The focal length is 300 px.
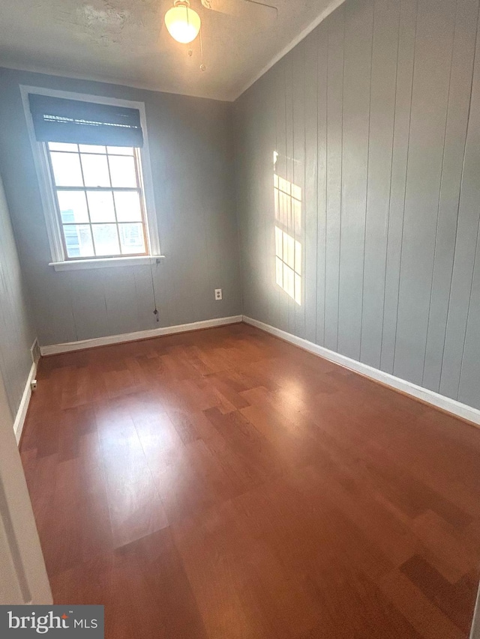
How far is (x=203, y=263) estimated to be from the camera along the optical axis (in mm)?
3609

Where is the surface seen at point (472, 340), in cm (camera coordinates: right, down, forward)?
(125, 11, 163)

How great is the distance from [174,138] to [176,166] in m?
0.27

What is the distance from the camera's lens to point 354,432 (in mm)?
1642

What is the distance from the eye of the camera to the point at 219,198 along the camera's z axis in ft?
11.7

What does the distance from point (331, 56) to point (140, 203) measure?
210 cm

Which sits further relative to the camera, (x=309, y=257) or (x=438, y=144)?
(x=309, y=257)

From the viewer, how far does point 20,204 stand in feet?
8.94

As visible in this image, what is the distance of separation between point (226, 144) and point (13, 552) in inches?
149

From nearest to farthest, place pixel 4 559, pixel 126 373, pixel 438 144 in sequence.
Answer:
pixel 4 559
pixel 438 144
pixel 126 373

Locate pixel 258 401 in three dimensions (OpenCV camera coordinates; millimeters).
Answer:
(121, 538, 2004)

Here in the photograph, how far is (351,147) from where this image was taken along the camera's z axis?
2.11 metres

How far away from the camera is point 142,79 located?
2.90m

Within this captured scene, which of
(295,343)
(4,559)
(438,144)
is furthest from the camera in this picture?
(295,343)

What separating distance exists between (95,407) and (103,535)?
3.48 feet

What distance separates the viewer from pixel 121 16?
209 centimetres

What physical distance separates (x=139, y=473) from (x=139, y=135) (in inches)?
120

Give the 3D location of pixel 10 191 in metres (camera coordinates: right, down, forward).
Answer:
(-2.01, -1.12, 2.67)

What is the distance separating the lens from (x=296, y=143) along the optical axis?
101 inches

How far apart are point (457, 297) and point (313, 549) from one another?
1.45 meters

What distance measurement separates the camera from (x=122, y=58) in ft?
8.45

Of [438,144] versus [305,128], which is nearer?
[438,144]

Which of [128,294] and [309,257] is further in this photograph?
[128,294]
